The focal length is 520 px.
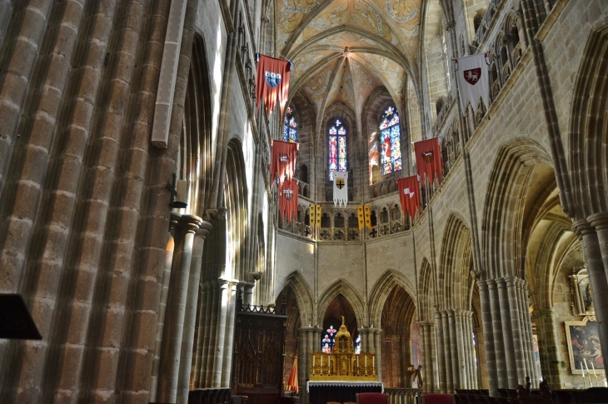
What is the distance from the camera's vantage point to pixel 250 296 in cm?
1511

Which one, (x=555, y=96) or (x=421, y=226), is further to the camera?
(x=421, y=226)

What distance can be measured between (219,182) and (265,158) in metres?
9.66

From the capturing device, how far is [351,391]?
16750mm

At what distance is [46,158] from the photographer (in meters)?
5.29

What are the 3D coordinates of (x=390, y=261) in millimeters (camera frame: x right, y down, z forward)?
(4094, 2848, 24500)

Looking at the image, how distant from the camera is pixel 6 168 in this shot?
4.96 m

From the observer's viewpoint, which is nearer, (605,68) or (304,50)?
(605,68)

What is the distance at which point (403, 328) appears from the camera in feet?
89.4

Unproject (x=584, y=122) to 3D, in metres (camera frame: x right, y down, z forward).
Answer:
(5.56, -1.59, 10.24)

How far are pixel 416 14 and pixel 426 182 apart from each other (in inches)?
300

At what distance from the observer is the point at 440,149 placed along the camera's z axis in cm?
1981

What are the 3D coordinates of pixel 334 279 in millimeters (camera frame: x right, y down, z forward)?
(1491, 3798, 25297)

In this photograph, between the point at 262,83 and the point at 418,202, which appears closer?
the point at 262,83

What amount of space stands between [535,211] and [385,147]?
506 inches

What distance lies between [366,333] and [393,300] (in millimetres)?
3364

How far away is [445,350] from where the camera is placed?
63.3 feet

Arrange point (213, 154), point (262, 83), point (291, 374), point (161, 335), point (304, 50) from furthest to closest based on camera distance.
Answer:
point (304, 50)
point (291, 374)
point (262, 83)
point (213, 154)
point (161, 335)

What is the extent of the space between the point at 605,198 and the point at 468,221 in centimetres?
646

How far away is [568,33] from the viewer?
412 inches

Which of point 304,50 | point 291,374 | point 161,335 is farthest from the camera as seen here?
point 304,50

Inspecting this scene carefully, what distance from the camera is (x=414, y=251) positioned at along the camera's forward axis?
77.2 ft

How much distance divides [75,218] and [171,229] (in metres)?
3.33
